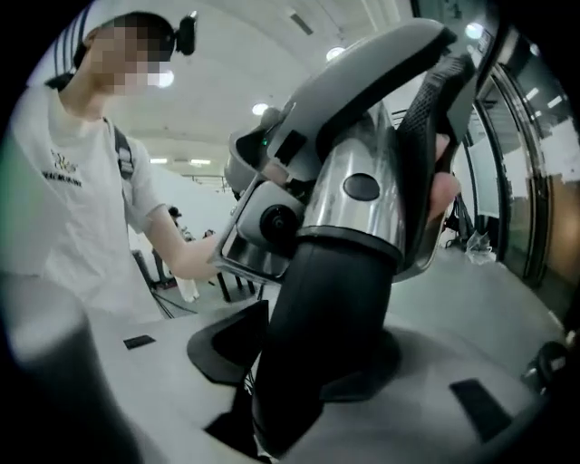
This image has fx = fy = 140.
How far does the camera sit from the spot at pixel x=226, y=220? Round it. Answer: About 465 cm from the camera.
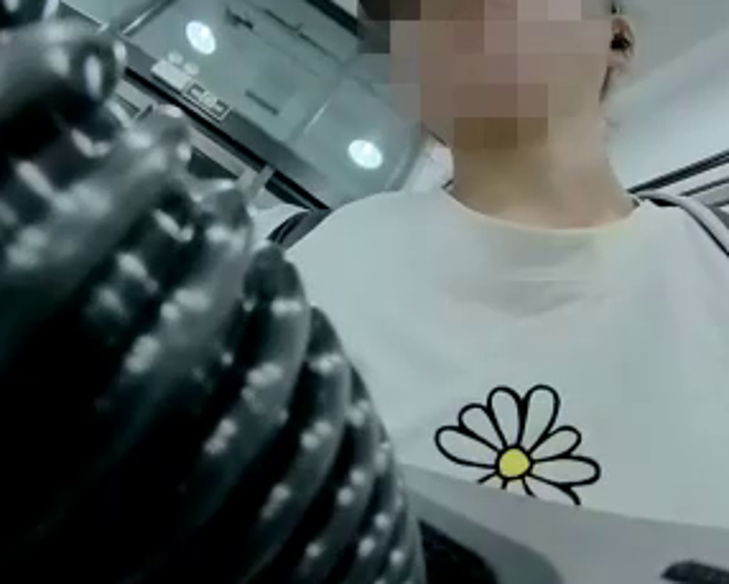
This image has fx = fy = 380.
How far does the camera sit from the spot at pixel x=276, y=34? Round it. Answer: About 308 cm from the camera.
